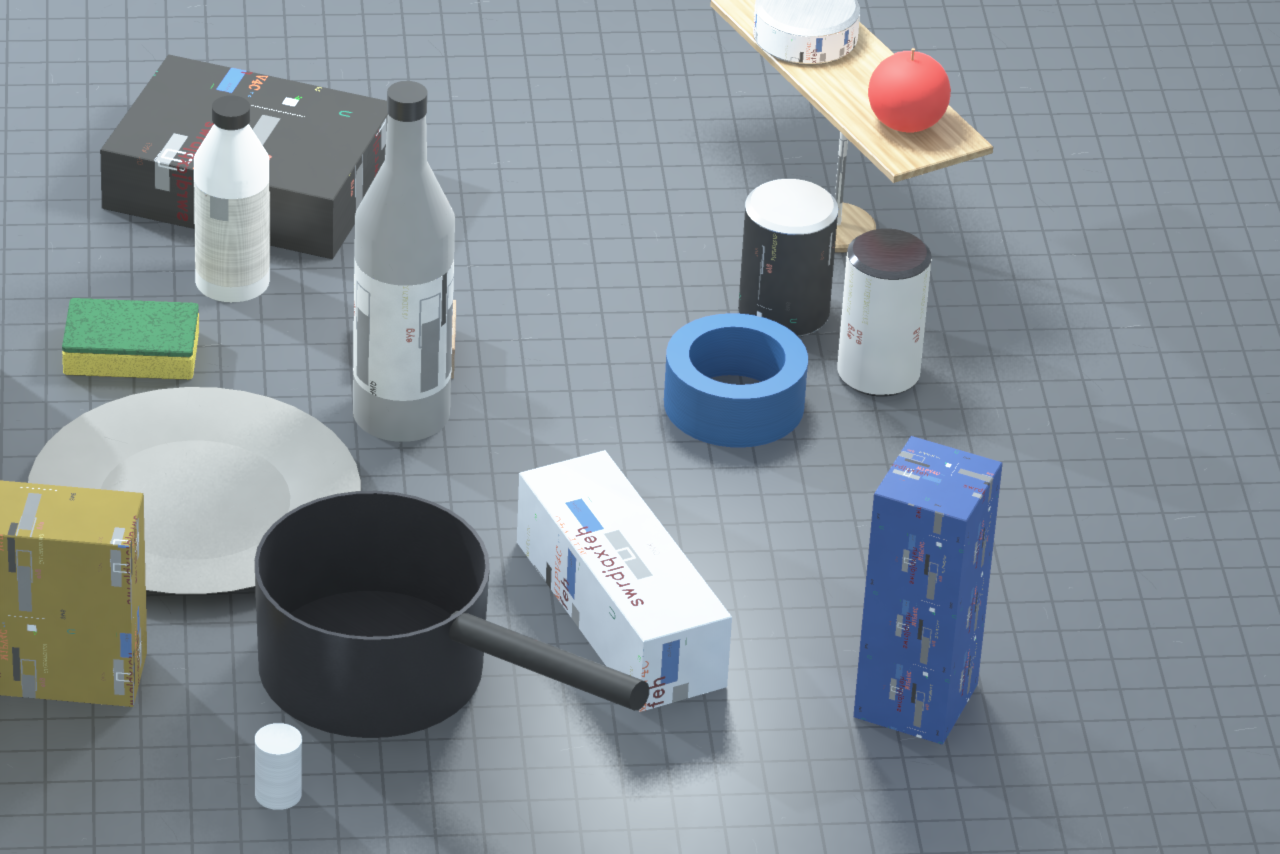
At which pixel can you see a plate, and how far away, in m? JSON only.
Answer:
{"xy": [201, 475], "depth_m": 3.811}

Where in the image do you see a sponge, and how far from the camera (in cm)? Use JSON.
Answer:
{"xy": [130, 338], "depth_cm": 390.5}

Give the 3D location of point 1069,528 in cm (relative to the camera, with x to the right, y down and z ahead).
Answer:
(32.9, 7.8, 381.3)

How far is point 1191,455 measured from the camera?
12.770 ft

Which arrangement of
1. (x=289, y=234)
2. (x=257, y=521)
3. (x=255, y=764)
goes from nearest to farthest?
(x=255, y=764) < (x=257, y=521) < (x=289, y=234)

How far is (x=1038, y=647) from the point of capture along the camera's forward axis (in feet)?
12.135

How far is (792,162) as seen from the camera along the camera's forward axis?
418.8cm

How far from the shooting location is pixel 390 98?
370.2cm

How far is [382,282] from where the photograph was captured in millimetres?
3773

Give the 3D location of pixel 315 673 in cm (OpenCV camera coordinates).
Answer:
(-23.2, 17.6, 355.8)

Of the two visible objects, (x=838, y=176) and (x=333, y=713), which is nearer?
(x=333, y=713)

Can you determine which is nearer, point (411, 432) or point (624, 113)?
point (411, 432)

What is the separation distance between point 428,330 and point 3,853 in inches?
22.54

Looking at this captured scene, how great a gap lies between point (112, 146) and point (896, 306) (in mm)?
670

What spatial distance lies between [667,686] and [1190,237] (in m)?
0.755

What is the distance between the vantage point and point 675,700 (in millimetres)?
3630

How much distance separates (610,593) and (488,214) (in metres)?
0.581

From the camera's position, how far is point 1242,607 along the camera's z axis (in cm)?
374.6

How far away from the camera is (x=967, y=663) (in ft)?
11.838
